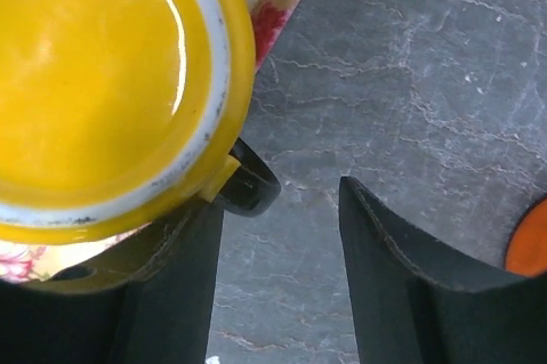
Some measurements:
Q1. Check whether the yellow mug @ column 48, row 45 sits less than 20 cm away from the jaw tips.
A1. yes

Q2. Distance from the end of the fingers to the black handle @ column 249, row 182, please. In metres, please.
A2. Approximately 0.028 m.

